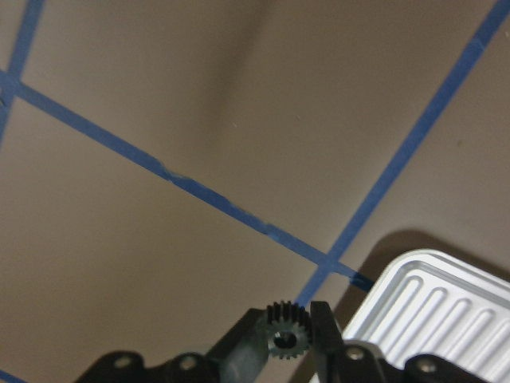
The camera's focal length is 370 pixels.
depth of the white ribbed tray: 26.8 cm.
